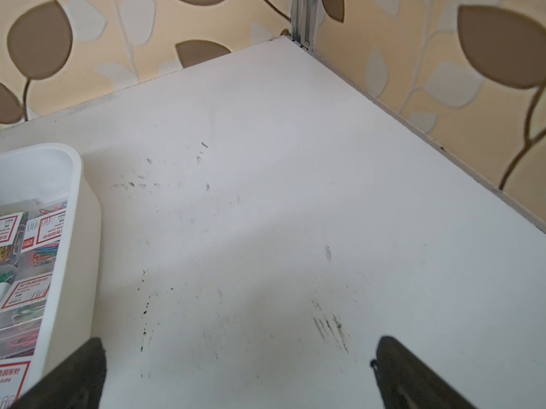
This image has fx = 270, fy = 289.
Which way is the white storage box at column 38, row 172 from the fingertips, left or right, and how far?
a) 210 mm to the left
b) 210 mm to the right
a)
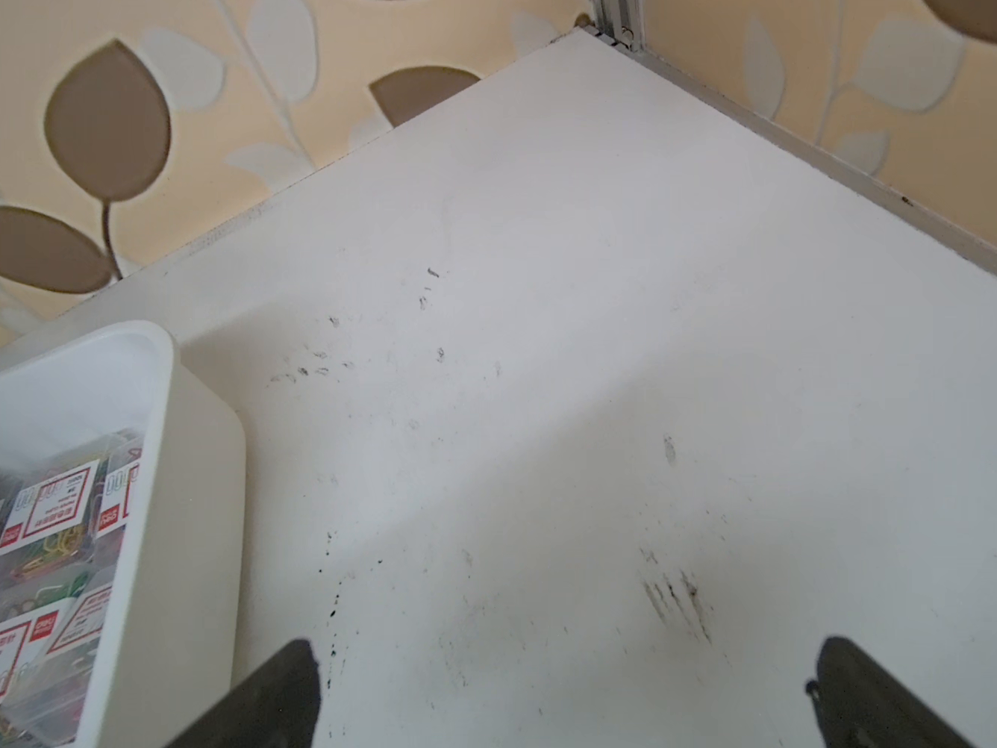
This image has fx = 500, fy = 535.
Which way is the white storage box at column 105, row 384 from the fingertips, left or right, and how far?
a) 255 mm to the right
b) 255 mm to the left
b)
